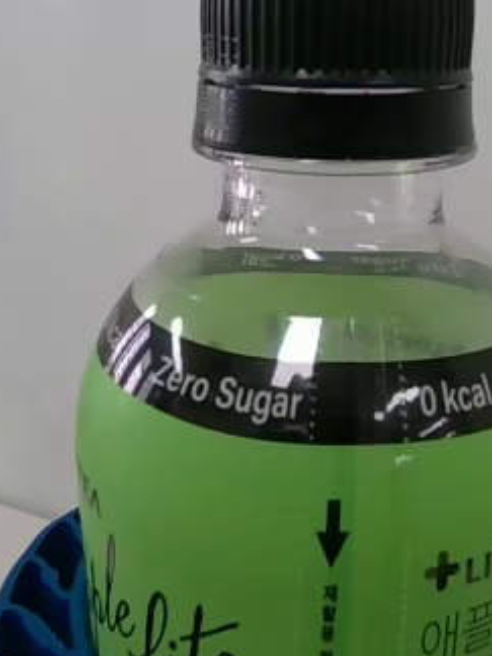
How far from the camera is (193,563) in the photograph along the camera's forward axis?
98 millimetres

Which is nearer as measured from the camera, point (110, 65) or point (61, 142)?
point (110, 65)

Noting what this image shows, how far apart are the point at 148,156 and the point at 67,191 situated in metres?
0.083

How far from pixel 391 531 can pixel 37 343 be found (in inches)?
23.52

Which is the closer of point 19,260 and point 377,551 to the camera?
point 377,551

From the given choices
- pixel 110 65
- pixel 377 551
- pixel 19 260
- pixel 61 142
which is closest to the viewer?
pixel 377 551

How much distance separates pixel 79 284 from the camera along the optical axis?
23.98 inches

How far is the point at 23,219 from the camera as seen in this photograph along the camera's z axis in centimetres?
61.8

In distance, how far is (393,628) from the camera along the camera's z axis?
9.7cm

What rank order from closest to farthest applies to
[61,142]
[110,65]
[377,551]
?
[377,551], [110,65], [61,142]

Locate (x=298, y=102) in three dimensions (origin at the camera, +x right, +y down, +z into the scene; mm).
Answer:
(6, -28, 95)

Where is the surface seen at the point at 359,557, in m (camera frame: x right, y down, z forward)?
(0.013, 0.026, 0.094)

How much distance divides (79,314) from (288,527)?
0.545 meters

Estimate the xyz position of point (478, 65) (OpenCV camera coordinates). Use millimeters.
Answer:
(122, -138, 398)

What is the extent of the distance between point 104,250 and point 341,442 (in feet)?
1.674

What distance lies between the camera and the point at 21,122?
582 mm

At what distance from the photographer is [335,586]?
3.74 inches

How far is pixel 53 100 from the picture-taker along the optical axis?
0.558 meters

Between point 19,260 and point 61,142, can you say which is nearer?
point 61,142

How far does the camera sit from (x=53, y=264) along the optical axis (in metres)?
0.618

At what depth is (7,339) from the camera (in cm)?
67.9

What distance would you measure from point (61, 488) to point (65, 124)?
1.044ft
